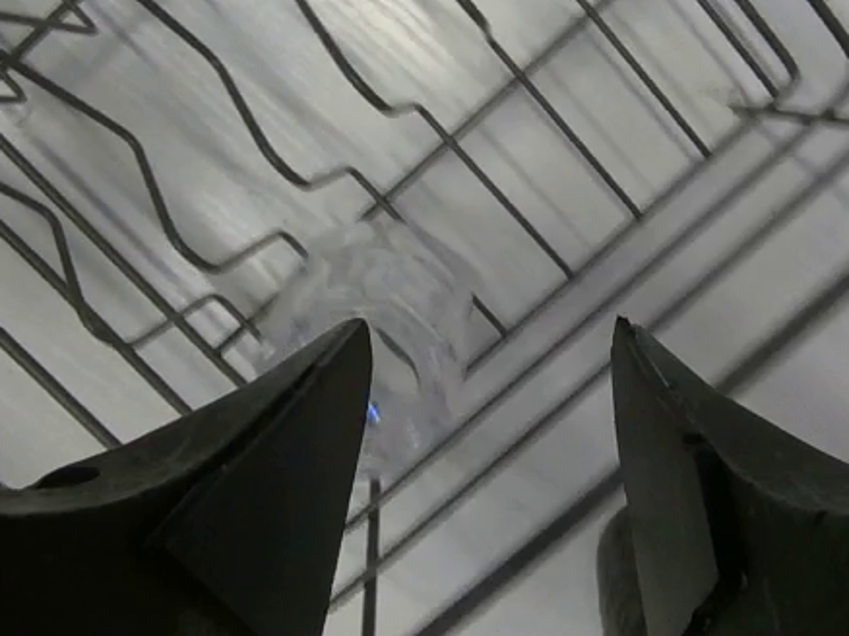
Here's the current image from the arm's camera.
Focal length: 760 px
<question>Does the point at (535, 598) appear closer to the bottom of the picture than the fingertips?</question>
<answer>yes</answer>
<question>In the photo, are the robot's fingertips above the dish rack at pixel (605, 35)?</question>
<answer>no</answer>
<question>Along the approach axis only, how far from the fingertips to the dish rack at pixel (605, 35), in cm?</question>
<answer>14.6 centimetres</answer>
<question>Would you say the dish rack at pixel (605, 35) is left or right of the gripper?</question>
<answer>right</answer>
